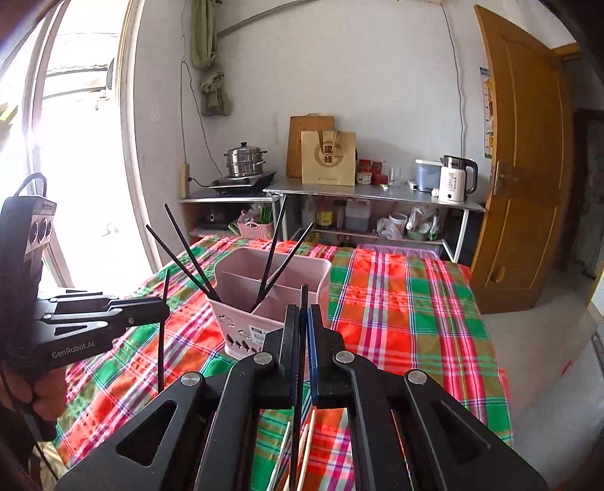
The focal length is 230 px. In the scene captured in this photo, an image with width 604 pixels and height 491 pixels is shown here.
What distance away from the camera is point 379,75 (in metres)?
1.125

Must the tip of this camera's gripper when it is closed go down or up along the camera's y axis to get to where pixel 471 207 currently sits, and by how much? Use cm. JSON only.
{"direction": "up", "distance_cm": 27.0}

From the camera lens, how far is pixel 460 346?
0.294 m

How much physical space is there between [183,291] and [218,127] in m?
1.621

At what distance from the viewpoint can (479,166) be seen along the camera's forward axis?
116.5 centimetres

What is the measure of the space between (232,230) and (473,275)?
1538 mm

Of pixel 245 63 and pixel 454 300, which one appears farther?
pixel 245 63

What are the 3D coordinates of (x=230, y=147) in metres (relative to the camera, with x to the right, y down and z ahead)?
(-0.551, -0.845, 1.654)

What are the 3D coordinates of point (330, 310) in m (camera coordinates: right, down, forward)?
(0.055, 0.103, 0.413)

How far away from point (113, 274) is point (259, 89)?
222.5 centimetres

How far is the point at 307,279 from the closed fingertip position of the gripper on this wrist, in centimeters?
18.8

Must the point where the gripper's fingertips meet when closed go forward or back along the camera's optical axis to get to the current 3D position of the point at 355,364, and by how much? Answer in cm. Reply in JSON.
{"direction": "back", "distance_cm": 5.4}

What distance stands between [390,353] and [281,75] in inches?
68.95

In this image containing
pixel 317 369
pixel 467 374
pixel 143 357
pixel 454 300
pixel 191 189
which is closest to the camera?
pixel 317 369

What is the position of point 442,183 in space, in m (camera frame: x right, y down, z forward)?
(0.724, -0.356, 0.987)

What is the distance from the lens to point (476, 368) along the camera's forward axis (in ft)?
0.808

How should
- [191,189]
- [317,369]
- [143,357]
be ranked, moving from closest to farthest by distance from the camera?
[317,369]
[143,357]
[191,189]

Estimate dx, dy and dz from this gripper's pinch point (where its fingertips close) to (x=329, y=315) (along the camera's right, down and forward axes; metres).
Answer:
(0.051, 0.072, 0.267)

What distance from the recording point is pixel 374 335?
0.349 meters

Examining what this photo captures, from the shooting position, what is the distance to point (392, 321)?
0.375 metres

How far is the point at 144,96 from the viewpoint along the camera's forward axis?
910mm

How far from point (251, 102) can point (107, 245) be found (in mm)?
2869

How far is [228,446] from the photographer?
40 mm

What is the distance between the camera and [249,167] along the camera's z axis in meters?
1.377

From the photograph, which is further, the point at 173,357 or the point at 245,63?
the point at 245,63

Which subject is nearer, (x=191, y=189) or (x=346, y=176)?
(x=346, y=176)

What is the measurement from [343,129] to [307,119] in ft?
0.828
